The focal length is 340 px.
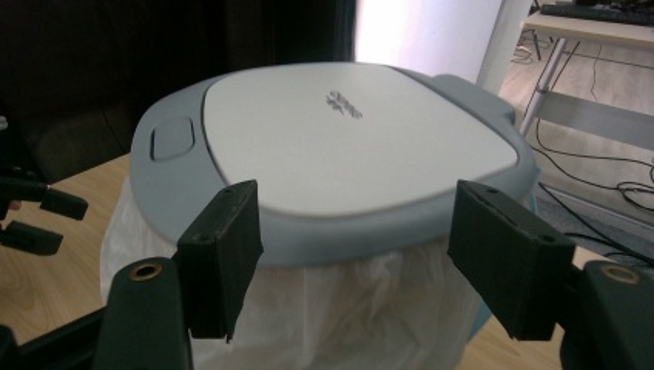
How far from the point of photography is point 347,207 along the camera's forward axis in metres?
0.13

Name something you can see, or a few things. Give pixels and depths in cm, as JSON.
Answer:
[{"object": "lid", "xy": [347, 131], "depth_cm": 17.6}]

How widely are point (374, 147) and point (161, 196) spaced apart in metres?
0.10

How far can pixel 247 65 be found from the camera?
1654 mm

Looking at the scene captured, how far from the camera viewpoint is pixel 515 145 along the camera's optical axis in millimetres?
170

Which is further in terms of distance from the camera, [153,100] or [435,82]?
[153,100]

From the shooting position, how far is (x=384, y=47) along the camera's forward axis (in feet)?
5.87

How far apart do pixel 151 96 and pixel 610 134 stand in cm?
201.7

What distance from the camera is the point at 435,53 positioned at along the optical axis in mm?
1665

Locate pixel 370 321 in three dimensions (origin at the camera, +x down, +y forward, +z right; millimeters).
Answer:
(63, 153, 20)

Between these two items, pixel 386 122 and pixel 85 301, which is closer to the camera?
pixel 386 122

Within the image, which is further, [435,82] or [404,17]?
[404,17]

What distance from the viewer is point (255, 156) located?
0.16m

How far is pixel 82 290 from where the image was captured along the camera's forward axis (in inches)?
14.68

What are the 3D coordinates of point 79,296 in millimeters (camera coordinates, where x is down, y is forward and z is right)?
(124, 367, -272)

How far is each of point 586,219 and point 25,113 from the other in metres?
2.15

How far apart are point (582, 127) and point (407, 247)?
1884 millimetres

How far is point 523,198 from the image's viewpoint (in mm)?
155
